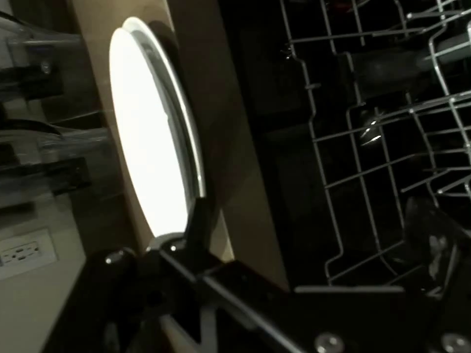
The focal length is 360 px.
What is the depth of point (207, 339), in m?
0.10
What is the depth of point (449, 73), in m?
0.40
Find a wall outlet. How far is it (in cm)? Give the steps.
Pixel: (23, 251)
Edges: (14, 236), (25, 271)
Apparent size = sqrt((25 - 14)^2 + (271 - 236)^2) = 37 px
True size: about 7.9 cm
Depth = focal length * true size / apparent size = 360 * 7.9 / 37 = 76.9 cm
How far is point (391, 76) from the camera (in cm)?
42.1
